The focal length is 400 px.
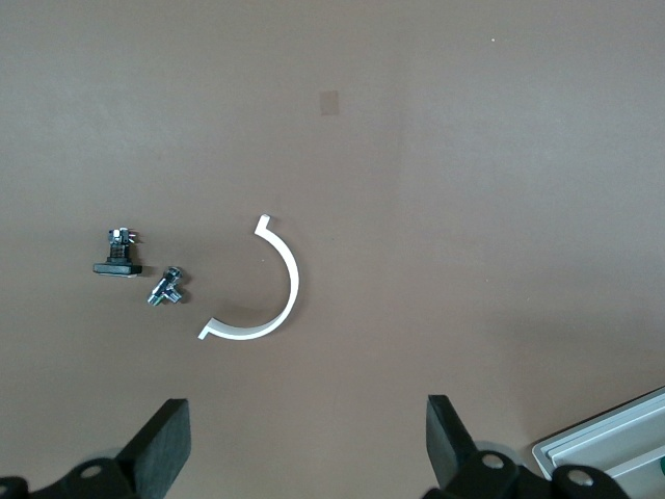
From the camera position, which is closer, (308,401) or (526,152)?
(526,152)

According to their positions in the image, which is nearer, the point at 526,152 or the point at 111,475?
the point at 111,475

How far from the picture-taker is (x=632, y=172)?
1.683 ft

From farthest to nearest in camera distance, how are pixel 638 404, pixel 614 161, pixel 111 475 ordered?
pixel 638 404 → pixel 614 161 → pixel 111 475

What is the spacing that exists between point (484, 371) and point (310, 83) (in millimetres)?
457

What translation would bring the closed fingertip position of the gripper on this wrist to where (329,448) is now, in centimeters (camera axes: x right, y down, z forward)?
(0.2, 22.8, 43.5)

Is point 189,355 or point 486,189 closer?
point 486,189

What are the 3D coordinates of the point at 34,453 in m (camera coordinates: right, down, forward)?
(-0.464, 0.308, 0.616)

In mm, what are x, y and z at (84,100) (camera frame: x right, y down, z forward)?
(-327, -200, 519)

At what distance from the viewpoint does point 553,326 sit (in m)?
0.55

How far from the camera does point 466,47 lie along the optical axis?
0.49 meters

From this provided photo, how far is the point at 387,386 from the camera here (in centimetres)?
57.8

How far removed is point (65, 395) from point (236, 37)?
566 mm

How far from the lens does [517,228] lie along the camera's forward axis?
53.1cm

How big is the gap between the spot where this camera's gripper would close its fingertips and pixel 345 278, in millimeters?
389

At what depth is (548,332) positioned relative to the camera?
1.824 feet

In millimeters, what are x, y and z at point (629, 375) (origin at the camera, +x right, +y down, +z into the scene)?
(414, 172, 563)

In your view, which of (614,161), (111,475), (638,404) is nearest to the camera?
(111,475)

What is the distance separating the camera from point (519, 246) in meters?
0.54

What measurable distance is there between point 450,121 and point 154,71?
38.3cm

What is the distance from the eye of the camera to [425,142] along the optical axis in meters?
0.52

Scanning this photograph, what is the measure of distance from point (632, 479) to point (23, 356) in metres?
0.84

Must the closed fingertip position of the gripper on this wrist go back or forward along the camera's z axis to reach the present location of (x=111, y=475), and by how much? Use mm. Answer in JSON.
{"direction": "back", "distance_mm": 62}

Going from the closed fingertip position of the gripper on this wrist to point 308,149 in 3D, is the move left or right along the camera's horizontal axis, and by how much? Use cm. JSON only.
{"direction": "left", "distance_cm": 2.5}

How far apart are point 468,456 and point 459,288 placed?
0.46 meters

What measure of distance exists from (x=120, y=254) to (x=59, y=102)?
0.21 meters

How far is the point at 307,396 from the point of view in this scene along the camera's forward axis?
0.58m
